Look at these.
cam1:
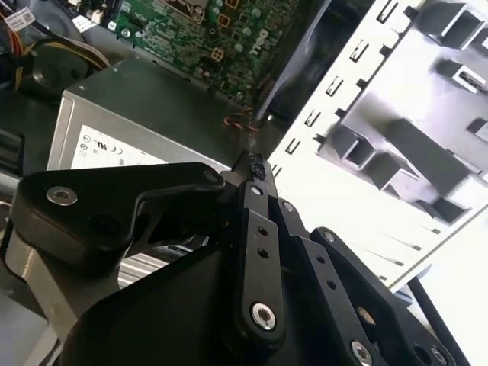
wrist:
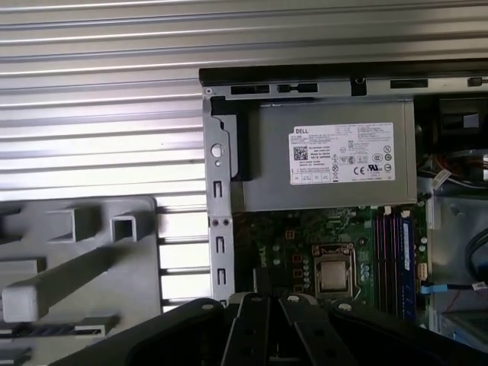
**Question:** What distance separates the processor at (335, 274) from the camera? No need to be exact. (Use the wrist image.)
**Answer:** 0.36 m

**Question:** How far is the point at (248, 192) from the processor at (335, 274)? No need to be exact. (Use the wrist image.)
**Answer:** 0.20 m

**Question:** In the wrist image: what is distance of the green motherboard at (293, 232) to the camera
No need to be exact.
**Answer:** 0.36 m

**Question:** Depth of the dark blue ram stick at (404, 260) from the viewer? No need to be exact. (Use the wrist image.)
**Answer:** 0.35 m

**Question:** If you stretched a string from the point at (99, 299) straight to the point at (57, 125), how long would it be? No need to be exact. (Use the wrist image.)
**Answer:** 0.22 m

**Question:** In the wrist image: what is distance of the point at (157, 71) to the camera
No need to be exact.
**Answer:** 0.37 m

